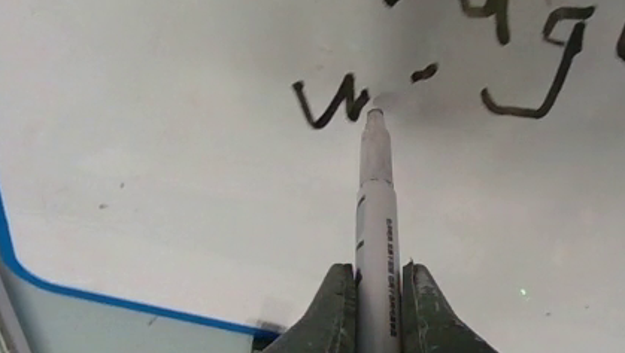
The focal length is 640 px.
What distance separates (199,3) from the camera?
169 millimetres

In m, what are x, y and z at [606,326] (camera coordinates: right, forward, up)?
(0.119, 0.245, -0.061)

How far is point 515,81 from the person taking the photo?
170mm

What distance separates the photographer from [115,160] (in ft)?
0.704

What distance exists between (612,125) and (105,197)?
0.166 m

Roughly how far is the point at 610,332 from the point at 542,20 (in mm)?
152

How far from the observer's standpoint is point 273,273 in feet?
0.815

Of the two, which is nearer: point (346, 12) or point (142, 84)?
point (346, 12)

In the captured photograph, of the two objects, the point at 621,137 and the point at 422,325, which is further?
the point at 621,137

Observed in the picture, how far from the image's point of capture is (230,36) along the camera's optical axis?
0.574 ft

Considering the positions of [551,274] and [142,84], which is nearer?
[142,84]

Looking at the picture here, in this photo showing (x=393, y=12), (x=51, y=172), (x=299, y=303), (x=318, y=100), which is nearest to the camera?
(x=393, y=12)

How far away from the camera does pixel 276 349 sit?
95 mm

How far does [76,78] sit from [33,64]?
1.2 cm

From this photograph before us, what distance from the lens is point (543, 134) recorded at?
0.182m

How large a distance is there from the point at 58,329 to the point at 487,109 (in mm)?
215

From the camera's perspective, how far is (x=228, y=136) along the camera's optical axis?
7.90 inches

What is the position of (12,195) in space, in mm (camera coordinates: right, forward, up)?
(-102, 233, -7)

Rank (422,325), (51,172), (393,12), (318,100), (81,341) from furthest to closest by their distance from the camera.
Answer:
1. (81,341)
2. (51,172)
3. (318,100)
4. (393,12)
5. (422,325)

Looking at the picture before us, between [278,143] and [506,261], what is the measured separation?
0.307 ft

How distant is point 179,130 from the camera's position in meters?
0.202

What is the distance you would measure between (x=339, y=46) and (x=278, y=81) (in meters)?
0.021

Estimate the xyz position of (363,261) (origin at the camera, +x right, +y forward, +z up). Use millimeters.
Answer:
(11, 136, -18)
